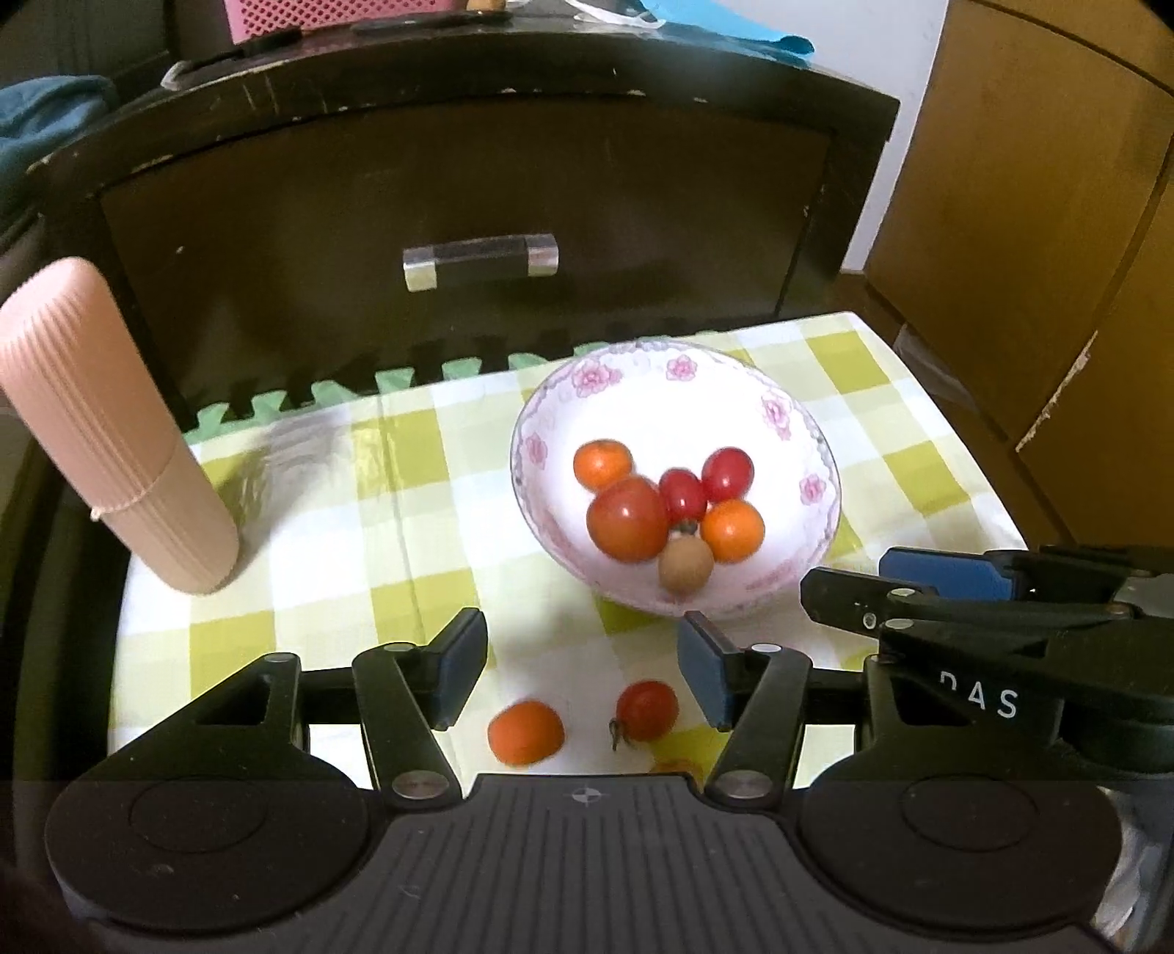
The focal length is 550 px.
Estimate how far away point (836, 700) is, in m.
0.09
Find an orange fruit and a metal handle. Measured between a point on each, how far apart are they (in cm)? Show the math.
Orange fruit: at (731, 528), depth: about 26.9 cm
Metal handle: at (503, 256), depth: about 29.0 cm
Difference across the image: about 19.5 cm
Depth difference = 29.0 - 26.9 = 2.1 cm
Distance = sqrt(difference across the image^2 + depth difference^2) = sqrt(19.5^2 + 2.1^2) = 19.6 cm
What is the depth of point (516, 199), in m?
0.28
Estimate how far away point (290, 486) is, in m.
0.30
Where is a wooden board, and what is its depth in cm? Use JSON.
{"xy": [996, 266], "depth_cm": 58.0}
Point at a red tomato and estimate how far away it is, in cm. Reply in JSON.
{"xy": [727, 475], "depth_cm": 28.8}
